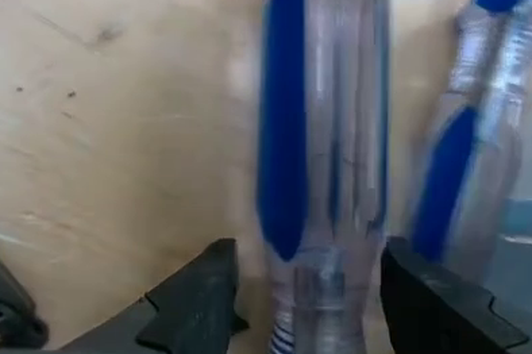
- shift to point the jaws at the blue screwdriver @ (324, 169): 0.001m to the right and 0.027m up
- the blue screwdriver @ (324, 169) camera range: 0.091m
